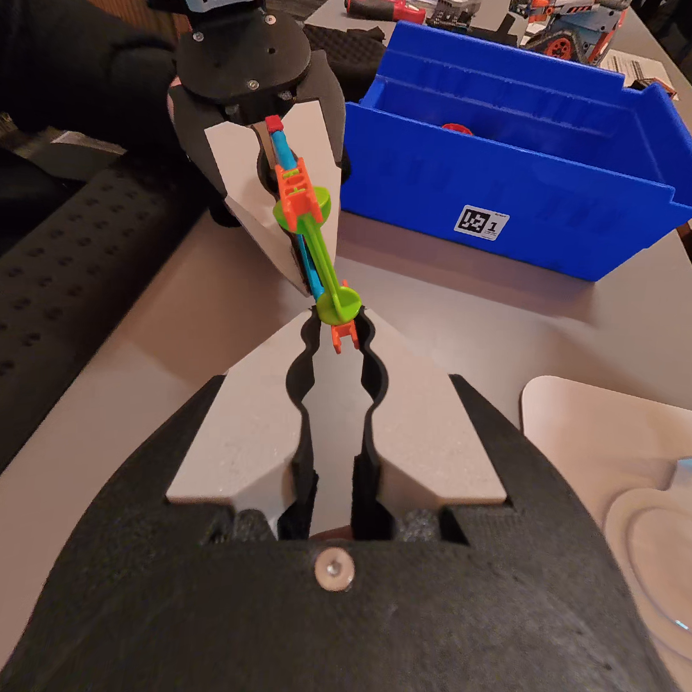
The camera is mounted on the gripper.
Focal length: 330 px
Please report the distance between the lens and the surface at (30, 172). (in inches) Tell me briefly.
The surface at (30, 172) lies at roughly 12.5 inches from the camera.
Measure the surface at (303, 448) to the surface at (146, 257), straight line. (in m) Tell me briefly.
As the crow flies, the surface at (303, 448) to the surface at (146, 257) is 0.261 metres.
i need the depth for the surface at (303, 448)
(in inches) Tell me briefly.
The surface at (303, 448) lies at roughly 2.9 inches from the camera.
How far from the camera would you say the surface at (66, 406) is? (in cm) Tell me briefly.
The range from the camera to the surface at (66, 406) is 20.9 centimetres.
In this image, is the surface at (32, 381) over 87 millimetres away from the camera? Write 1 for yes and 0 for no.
1
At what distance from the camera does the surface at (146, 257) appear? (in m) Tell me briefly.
Seen from the camera, the surface at (146, 257) lies at a depth of 0.263 metres.
